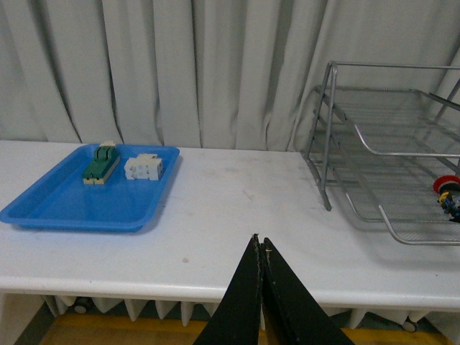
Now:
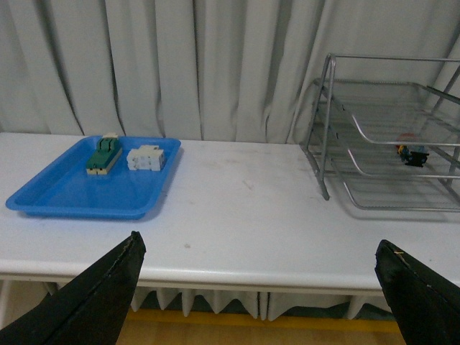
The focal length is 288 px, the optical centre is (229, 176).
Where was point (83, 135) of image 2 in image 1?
[81, 143]
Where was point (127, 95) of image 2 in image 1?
[125, 102]
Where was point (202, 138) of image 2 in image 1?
[201, 146]
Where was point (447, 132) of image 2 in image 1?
[451, 141]
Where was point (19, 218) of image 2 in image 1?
[13, 231]
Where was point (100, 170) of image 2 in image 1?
[97, 180]
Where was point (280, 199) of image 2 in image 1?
[281, 210]
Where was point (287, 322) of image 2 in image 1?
hidden
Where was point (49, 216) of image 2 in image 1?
[43, 229]
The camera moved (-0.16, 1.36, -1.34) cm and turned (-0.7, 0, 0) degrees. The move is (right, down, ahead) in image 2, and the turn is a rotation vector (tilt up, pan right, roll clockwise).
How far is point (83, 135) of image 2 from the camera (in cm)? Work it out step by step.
Same point in image 1: (81, 143)
Lens distortion: small
With the camera's turn undone = (81, 143) rotated by (0.7, 0, 0) degrees = (81, 139)
Parallax in y = 139 - 135 = 4 px, too small to triangulate
Depth by eye ≈ 80.1 cm
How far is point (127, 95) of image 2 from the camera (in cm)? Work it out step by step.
Same point in image 1: (125, 102)
Lens distortion: small
With the camera's turn undone = (125, 102) rotated by (0.7, 0, 0) degrees = (125, 98)
Parallax in y = 98 - 95 = 3 px, too small to triangulate
Depth by eye ≈ 73.0 cm
